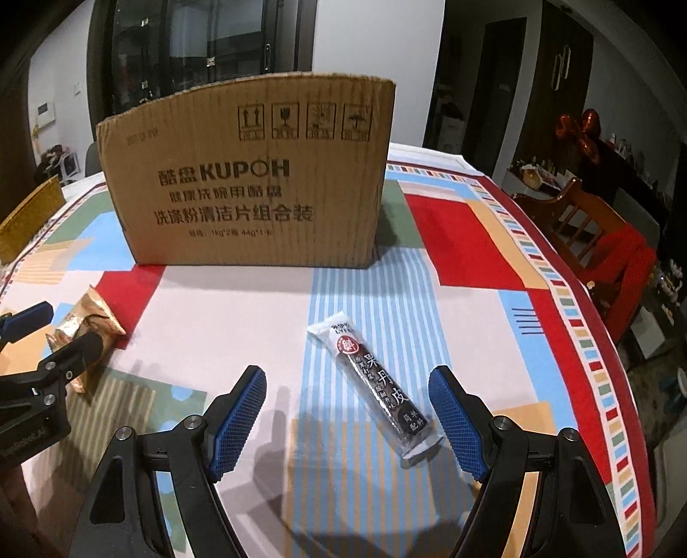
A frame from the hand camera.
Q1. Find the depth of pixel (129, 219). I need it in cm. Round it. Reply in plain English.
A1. The camera sees pixel (129, 219) at a depth of 17cm.

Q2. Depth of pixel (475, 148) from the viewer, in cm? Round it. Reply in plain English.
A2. From the lens, pixel (475, 148) is about 255cm away.

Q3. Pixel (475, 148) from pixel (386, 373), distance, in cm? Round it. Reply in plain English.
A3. The direct distance between pixel (475, 148) and pixel (386, 373) works out to 336cm.

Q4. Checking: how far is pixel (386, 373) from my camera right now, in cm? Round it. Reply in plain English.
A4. The z-distance from the camera to pixel (386, 373) is 15cm.

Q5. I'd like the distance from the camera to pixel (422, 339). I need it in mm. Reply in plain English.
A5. Measured from the camera, pixel (422, 339) is 180mm away.

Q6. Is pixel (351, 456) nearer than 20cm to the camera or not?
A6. Yes

